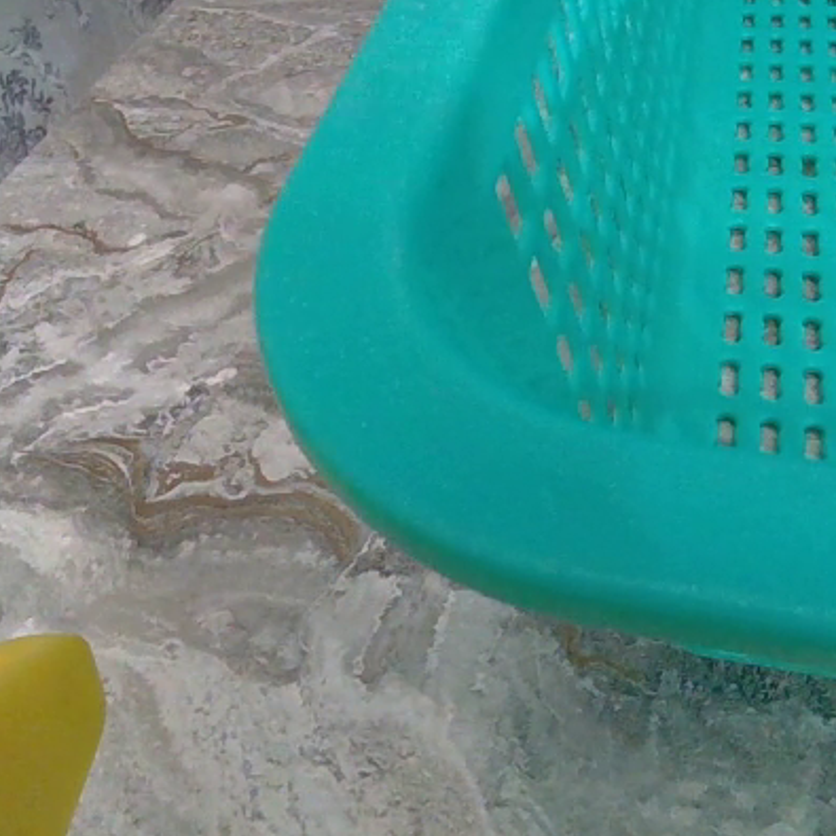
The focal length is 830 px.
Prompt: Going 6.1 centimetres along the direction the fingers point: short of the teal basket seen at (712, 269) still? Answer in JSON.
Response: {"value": true}

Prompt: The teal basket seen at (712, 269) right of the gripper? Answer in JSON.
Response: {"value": true}

